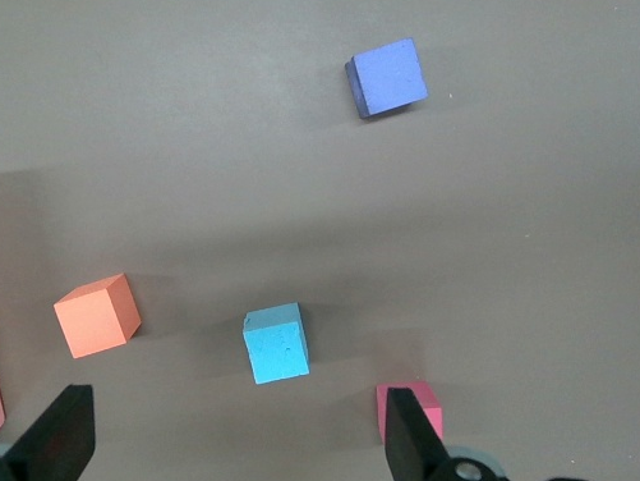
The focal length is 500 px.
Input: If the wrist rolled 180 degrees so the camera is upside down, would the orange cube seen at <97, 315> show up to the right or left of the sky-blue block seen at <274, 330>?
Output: Right.
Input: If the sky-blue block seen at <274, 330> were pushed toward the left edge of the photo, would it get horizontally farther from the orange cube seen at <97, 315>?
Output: No.
